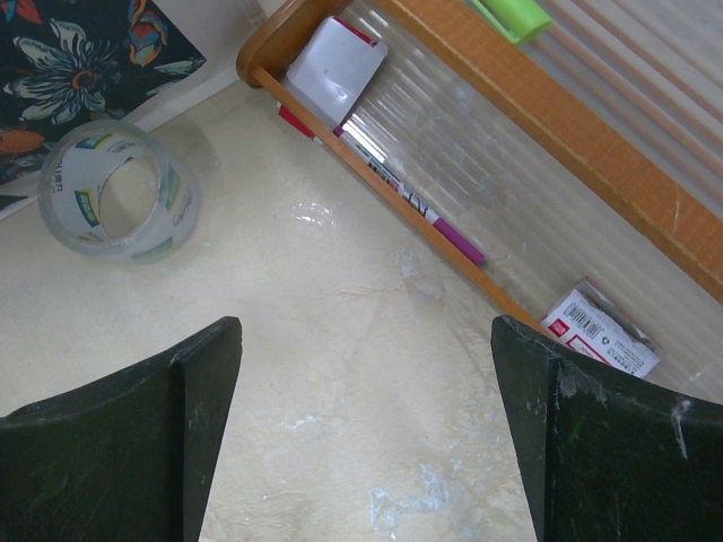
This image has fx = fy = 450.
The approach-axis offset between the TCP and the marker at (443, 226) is 14.1 cm.
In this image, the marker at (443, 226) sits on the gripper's right.
